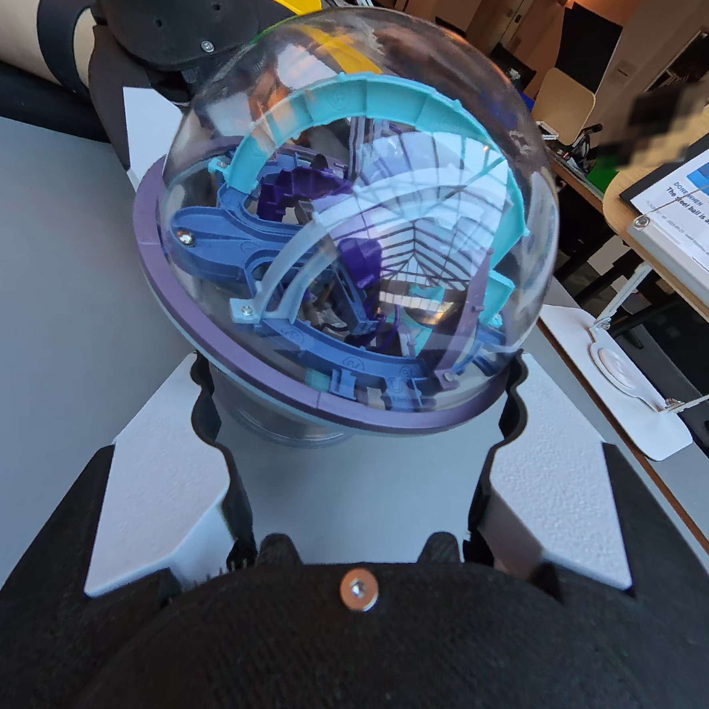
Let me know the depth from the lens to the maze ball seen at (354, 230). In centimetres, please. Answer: ~8.7 centimetres
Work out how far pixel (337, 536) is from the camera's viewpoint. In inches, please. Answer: ~6.3 inches
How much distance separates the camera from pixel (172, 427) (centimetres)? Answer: ~8.7 centimetres
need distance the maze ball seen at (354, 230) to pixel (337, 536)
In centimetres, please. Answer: ~14.5 centimetres
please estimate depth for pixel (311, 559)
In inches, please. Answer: ~5.9 inches
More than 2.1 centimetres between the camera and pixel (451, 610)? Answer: Yes
